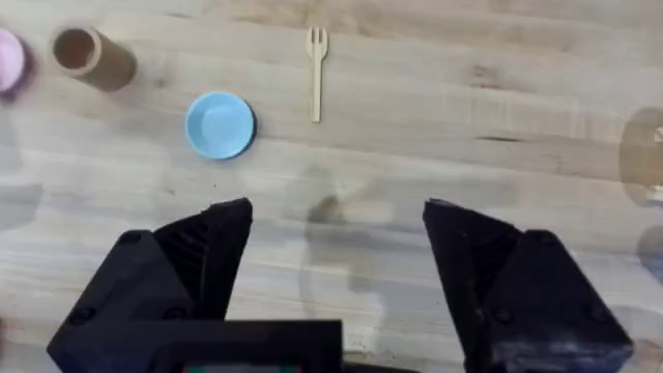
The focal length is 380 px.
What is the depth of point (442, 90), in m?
0.44
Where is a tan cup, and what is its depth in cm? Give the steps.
Pixel: (88, 57)
Endpoints: (81, 80), (103, 35)
Span in the image = √((103 − 81)² + (80 − 35)²) = 50 px
Actual span ≈ 5.2 cm
Distance from the camera = focal length × actual span / span in the image = 380 × 5.2 / 50 = 39.5 cm
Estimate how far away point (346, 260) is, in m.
0.44
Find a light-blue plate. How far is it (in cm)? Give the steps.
Pixel: (220, 115)
Endpoints: (185, 125), (254, 125)
Span in the image = 254 − 185 = 69 px
Actual span ≈ 7.9 cm
Distance from the camera = focal length × actual span / span in the image = 380 × 7.9 / 69 = 43.5 cm
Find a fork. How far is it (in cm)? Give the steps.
Pixel: (316, 39)
Endpoints: (317, 27), (317, 122)
Span in the image = 122 − 27 = 95 px
Actual span ≈ 11.3 cm
Distance from the camera = focal length × actual span / span in the image = 380 × 11.3 / 95 = 45.2 cm
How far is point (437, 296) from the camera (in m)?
0.43
